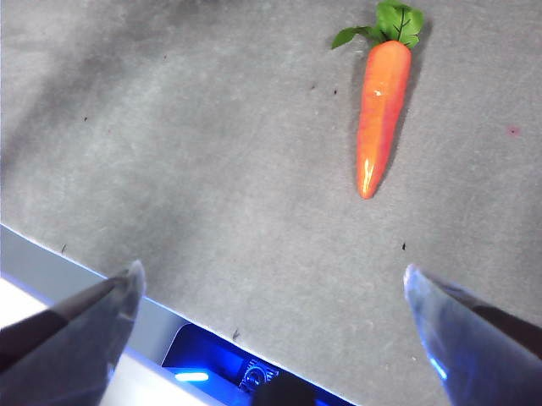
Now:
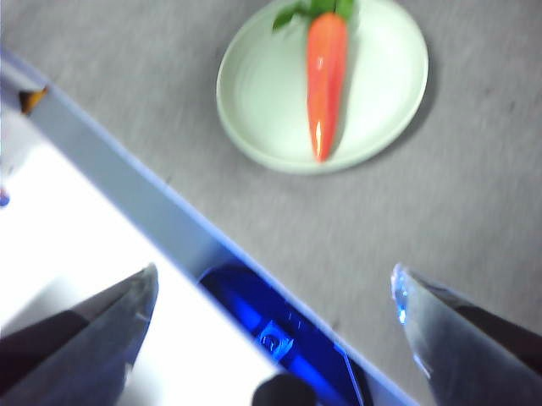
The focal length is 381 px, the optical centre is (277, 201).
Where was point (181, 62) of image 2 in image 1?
[56, 138]
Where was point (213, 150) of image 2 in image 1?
[99, 208]
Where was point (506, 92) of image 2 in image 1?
[327, 84]
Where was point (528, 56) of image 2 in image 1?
[338, 48]
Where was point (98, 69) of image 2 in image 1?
out of view
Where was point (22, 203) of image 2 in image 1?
out of view
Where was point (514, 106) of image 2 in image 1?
[335, 94]
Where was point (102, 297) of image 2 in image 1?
on the gripper
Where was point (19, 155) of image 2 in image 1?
out of view
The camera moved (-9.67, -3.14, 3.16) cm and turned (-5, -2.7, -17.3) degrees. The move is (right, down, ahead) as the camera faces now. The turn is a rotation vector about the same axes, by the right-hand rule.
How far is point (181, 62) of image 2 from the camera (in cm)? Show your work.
Match in image 1: (56, 138)
Lens distortion: small
Without the rotation = (56, 138) rotated by (5, 2.7, 17.3) degrees = (107, 45)
Parallax in x = 107 − 181 = -74 px
Pixels from centre = 107 − 277 = -170 px
Depth = (focal length × move right − pixels from centre × move ahead) ÷ parallax = (381 × (-9.67) − (-170) × 3.16) ÷ (-74) = (-3684.27 − (-537.2)) ÷ (-74) = -3147.07 ÷ (-74) = 42.5 cm
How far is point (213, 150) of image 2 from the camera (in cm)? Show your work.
Match in image 1: (99, 208)
Lens distortion: small
Without the rotation = (99, 208) rotated by (5, 2.7, 17.3) degrees = (130, 125)
Parallax in x = 130 − 213 = -83 px
Pixels from centre = 130 − 277 = -147 px
Depth = (focal length × move right − pixels from centre × move ahead) ÷ parallax = (381 × (-9.67) − (-147) × 3.16) ÷ (-83) = (-3684.27 − (-464.52)) ÷ (-83) = -3219.75 ÷ (-83) = 38.8 cm
